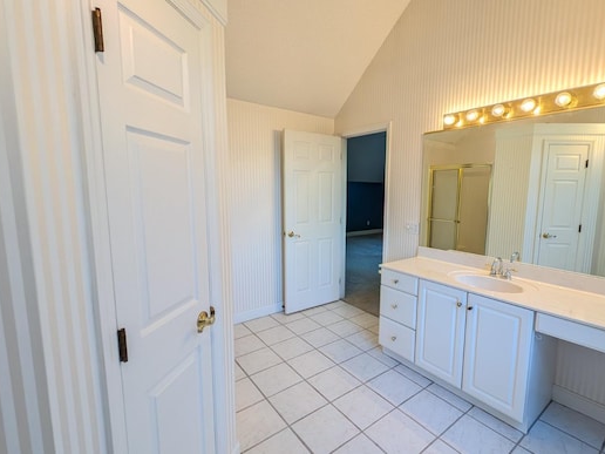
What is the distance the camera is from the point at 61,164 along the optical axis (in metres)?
0.65

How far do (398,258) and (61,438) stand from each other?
8.71 ft

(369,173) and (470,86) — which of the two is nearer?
(470,86)

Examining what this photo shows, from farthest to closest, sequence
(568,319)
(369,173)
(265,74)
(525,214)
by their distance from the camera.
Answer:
(369,173) → (265,74) → (525,214) → (568,319)

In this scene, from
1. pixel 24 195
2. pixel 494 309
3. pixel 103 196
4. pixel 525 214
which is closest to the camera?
pixel 24 195

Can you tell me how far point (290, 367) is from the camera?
2.30 metres

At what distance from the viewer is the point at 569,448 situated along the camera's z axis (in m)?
1.51

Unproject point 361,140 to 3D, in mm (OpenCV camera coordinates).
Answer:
(1601, -2311, 7486)

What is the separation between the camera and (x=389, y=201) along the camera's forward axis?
9.38 ft

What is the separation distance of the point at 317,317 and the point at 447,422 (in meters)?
1.66

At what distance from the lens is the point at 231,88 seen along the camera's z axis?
2713 millimetres

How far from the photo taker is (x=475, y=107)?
2.15 meters

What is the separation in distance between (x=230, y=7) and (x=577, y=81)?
7.67 ft

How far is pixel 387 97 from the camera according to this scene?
2.79 metres

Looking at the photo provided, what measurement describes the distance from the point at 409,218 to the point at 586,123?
137 centimetres

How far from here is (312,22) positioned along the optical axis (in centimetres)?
235

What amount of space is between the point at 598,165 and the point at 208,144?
2226 mm

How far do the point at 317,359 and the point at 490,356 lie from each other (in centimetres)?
129

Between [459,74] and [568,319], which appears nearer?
[568,319]

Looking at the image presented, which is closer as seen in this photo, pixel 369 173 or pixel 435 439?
pixel 435 439

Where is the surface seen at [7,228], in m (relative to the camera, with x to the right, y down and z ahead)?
(-0.56, 0.00, 0.57)

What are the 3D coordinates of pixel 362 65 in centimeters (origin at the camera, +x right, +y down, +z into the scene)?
(63, -167, 290)

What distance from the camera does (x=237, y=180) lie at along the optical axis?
2.95 m
